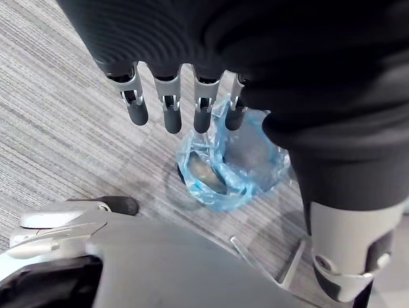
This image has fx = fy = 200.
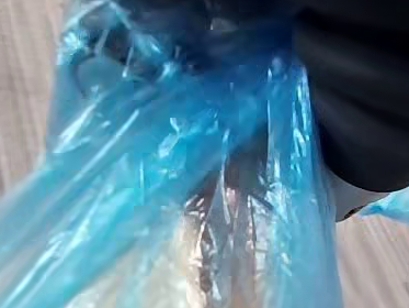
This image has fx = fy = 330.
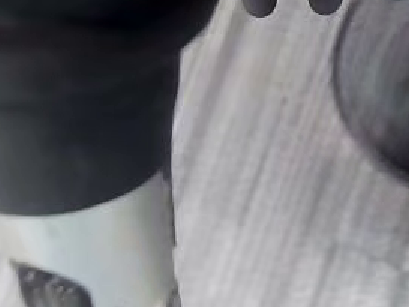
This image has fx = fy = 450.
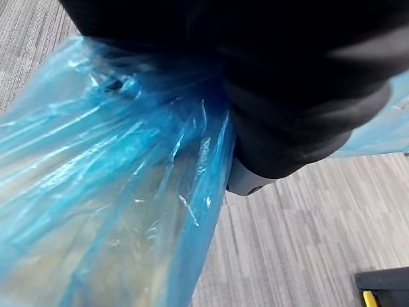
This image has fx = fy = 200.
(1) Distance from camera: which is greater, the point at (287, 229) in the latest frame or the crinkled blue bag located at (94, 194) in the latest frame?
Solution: The point at (287, 229) in the latest frame is deeper.
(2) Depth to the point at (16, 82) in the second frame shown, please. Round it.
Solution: Somewhere near 0.77 m.
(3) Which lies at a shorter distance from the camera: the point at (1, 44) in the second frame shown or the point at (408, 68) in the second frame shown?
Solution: The point at (408, 68) in the second frame shown, I think.
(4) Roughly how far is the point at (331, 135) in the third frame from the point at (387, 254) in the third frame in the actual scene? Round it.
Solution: Just about 0.18 m.
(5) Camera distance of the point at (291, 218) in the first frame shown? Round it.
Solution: Its depth is about 0.79 m.
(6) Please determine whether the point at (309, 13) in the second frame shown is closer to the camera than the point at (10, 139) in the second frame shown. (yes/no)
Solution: yes
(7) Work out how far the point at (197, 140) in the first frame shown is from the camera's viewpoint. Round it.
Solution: Depth: 0.42 m.
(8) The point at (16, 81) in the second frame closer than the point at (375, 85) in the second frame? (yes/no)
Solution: no
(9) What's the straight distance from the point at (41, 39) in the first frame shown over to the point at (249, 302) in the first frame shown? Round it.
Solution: roughly 0.75 m
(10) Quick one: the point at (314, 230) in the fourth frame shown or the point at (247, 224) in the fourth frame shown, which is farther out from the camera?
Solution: The point at (314, 230) in the fourth frame shown lies farther out.
